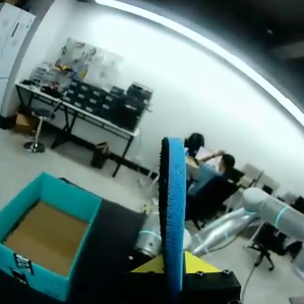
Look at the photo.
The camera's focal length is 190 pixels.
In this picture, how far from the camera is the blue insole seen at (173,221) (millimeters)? 70 millimeters.
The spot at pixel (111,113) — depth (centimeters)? 274.3 centimeters.
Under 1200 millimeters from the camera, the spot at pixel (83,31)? No.
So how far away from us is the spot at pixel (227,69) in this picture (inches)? 113.5 inches.
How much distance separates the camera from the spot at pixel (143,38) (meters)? 2.798 meters.
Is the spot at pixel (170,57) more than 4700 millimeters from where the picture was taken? No.
